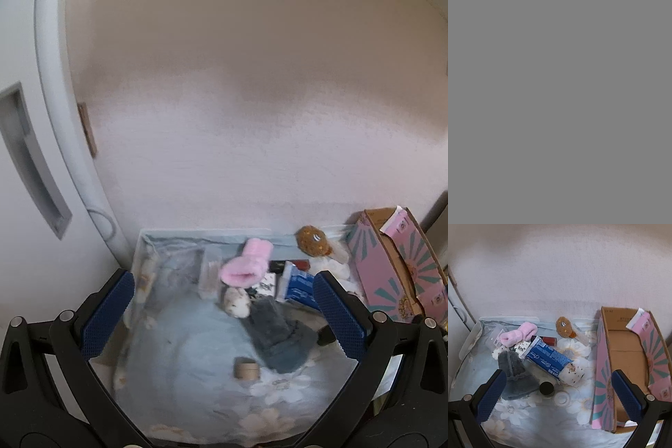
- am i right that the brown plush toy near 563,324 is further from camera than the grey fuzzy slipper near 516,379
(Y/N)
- Y.
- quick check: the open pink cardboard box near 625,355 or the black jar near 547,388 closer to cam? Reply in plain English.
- The black jar, it seems.
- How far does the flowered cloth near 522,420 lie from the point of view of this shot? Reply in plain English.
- 0.23 metres or so.
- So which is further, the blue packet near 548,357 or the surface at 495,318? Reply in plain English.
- The surface at 495,318 is more distant.
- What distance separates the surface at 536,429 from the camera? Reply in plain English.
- Approximately 0.22 metres.
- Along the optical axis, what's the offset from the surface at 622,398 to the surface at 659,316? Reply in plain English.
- About 0.19 metres.
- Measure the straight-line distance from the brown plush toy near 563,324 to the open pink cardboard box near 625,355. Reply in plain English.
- About 0.21 metres apart.
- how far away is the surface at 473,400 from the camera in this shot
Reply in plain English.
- I'd estimate 0.06 metres.
